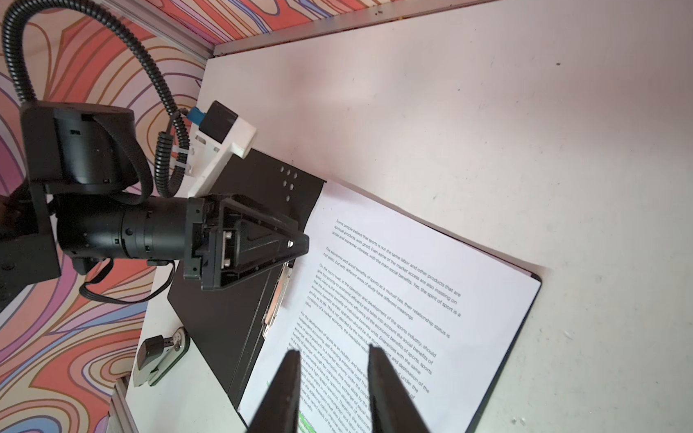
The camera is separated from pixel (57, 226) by 21.3 cm.
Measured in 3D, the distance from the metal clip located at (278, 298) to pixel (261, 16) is 41.4 cm.
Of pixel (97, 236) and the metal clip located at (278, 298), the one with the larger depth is the metal clip located at (278, 298).
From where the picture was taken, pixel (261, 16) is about 43.0 cm away.
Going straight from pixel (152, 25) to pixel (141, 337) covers 59.0 cm.
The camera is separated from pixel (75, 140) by 18.9 cm.
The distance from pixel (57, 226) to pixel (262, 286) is 21.2 cm.
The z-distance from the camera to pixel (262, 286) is 36.4 cm.
